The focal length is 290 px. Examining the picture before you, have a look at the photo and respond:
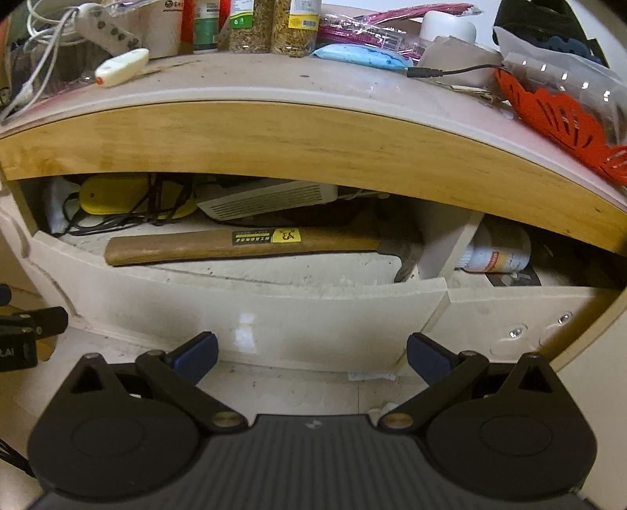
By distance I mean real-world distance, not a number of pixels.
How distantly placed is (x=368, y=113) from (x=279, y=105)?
47mm

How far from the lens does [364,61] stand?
27.4cm

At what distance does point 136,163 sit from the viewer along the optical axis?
163mm

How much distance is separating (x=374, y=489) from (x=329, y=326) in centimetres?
24.9

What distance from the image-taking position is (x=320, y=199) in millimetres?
276

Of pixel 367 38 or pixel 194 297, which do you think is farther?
pixel 367 38

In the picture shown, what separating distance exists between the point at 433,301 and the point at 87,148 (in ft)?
1.01

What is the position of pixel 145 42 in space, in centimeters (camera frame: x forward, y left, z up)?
(26.4, 23.0, 30.6)

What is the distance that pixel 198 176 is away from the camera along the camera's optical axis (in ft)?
0.94

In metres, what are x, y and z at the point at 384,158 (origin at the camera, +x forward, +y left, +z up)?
(0.156, -0.041, 0.061)

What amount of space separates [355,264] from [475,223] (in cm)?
12.7

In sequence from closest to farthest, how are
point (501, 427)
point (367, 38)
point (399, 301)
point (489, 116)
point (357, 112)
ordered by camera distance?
point (501, 427), point (357, 112), point (489, 116), point (399, 301), point (367, 38)

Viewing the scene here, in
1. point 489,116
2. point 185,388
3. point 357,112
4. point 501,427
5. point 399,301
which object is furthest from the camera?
point 399,301

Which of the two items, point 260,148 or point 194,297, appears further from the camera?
point 194,297

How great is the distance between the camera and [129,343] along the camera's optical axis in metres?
0.39

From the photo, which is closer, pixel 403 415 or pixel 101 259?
pixel 403 415

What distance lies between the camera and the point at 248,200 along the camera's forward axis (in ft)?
0.93

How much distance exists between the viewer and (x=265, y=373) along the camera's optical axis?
39.5 centimetres

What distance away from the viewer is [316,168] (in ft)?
0.54

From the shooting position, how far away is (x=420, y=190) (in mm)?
170

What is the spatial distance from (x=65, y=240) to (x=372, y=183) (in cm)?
36.3

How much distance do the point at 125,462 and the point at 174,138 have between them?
0.550 feet

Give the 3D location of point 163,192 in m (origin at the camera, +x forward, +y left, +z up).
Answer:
(0.282, 0.160, 0.079)
